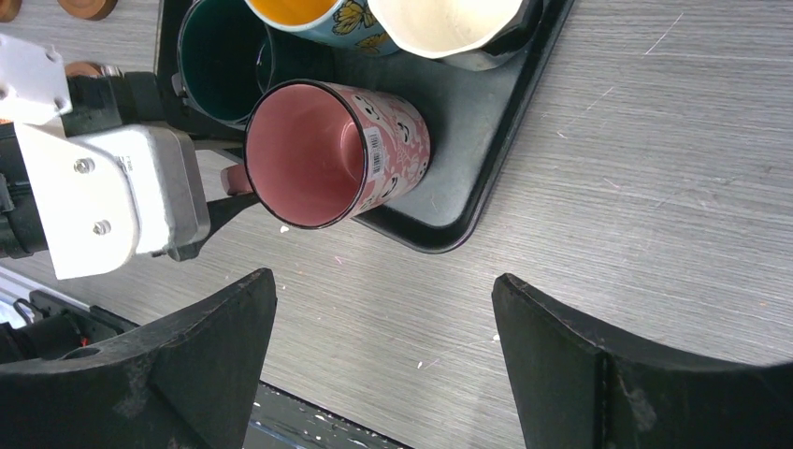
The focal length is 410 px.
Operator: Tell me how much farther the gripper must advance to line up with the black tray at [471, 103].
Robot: 19cm
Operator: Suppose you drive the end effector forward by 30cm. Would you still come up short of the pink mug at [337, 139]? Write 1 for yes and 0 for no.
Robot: 0
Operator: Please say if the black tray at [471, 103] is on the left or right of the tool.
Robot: right
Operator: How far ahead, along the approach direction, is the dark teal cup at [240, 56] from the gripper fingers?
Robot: 25cm
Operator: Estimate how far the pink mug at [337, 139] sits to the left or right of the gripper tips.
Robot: left by 4cm
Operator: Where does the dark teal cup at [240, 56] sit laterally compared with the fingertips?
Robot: left by 12cm
